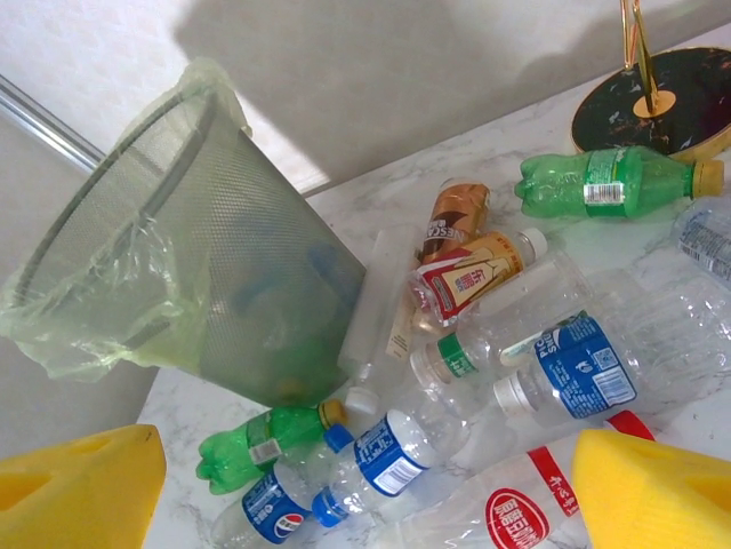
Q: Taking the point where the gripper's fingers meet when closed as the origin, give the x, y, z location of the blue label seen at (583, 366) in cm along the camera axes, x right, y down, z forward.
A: (14.6, 2.3, 20.7)
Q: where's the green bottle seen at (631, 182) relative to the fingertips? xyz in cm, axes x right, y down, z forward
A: (21.9, -11.5, 27.5)
